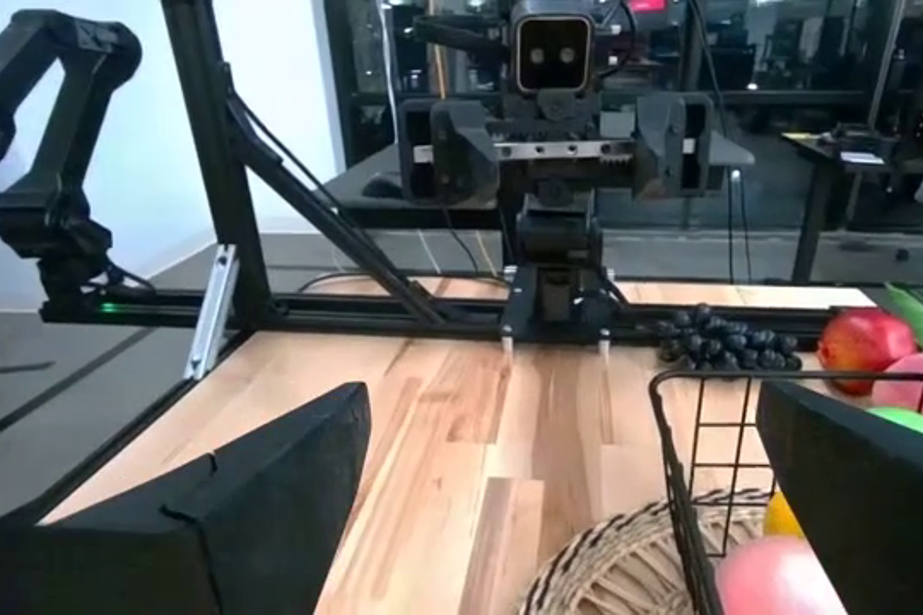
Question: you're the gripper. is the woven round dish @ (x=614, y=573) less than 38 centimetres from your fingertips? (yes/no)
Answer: Yes.

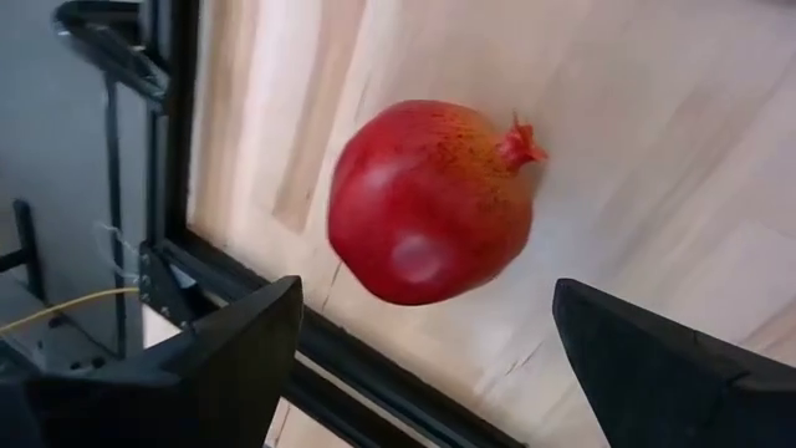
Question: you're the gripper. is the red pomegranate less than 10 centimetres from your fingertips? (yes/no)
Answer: Yes.

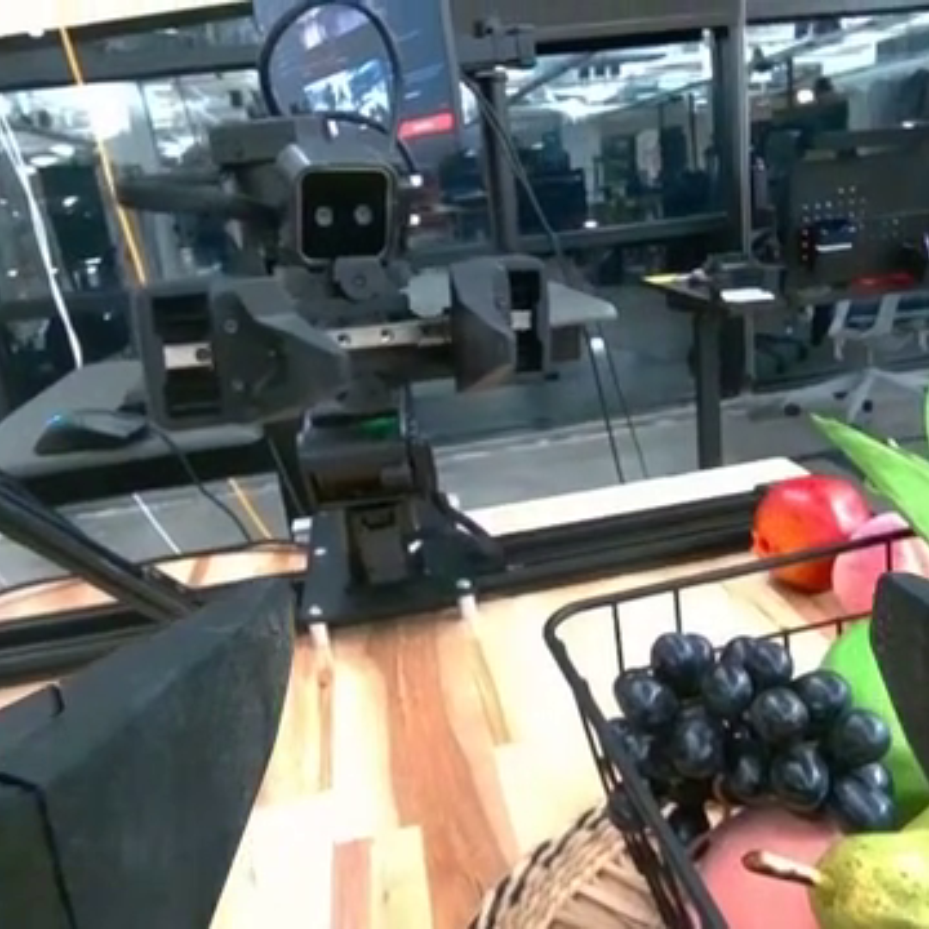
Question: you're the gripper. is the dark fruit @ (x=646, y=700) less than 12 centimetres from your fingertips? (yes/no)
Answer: No.

